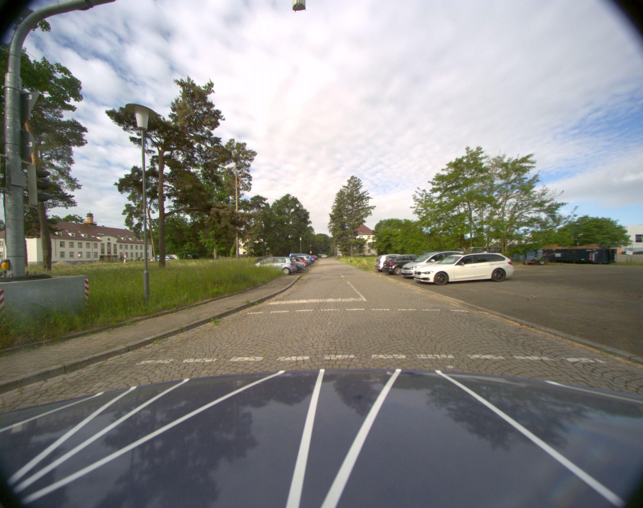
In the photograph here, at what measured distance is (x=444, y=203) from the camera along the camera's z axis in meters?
20.9

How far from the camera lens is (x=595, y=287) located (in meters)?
8.91

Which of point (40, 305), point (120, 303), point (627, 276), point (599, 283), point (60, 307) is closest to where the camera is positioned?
point (40, 305)

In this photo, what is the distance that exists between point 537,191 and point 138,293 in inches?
1085

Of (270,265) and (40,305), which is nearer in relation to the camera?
(40,305)

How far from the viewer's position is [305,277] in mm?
17112

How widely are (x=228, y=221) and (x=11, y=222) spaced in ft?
42.1

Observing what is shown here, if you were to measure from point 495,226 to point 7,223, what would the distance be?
80.3 ft

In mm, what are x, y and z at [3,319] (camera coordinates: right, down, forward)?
(-5305, 1047, 3752)

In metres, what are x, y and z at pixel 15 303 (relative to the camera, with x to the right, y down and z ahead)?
(-5.45, 0.83, 4.00)

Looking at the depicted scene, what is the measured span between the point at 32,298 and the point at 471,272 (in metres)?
14.0

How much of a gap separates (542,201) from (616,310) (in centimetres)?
1896

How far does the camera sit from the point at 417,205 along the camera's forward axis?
19.3m

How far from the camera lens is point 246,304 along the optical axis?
763 cm

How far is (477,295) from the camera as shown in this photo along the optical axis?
8471 mm

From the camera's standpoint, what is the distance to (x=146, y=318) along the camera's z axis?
5.60 m

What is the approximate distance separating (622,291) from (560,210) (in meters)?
13.7

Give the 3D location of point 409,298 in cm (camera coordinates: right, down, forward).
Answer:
(322, 155, 835)

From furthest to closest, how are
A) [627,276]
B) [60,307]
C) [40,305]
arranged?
1. [627,276]
2. [60,307]
3. [40,305]

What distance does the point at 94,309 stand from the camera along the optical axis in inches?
203

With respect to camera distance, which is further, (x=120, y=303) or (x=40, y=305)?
(x=120, y=303)

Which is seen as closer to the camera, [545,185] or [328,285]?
[328,285]

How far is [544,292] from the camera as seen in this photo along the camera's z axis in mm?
8320
